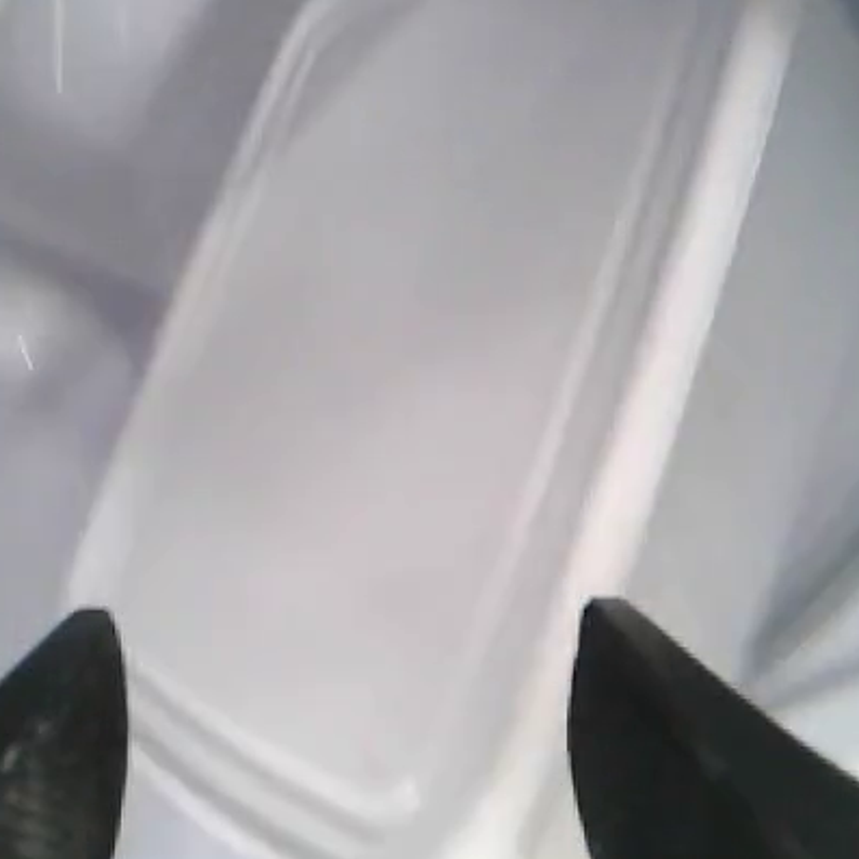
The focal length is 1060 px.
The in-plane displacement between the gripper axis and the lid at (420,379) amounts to 1.3 centimeters right and 1.3 centimeters up.
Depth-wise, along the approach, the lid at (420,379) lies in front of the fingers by 6.2 centimeters.
